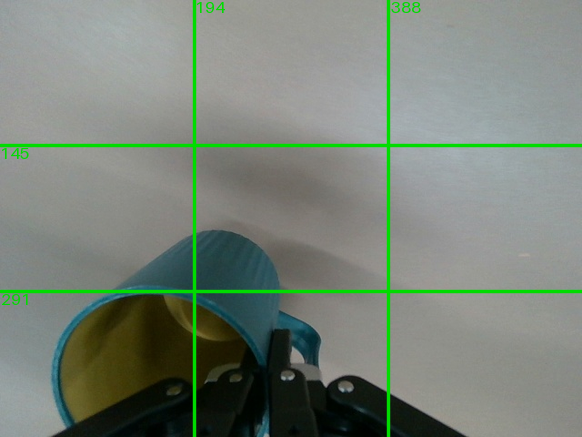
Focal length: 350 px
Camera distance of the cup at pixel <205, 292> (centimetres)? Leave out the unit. 13.2
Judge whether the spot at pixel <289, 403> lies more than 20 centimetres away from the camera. No
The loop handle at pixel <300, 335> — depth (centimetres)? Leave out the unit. 20.4
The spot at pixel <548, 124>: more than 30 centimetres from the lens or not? No
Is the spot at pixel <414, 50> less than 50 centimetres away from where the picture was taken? Yes
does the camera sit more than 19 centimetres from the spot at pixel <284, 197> Yes
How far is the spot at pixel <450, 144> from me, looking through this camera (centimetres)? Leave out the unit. 22.2
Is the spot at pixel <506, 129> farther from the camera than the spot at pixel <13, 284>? No
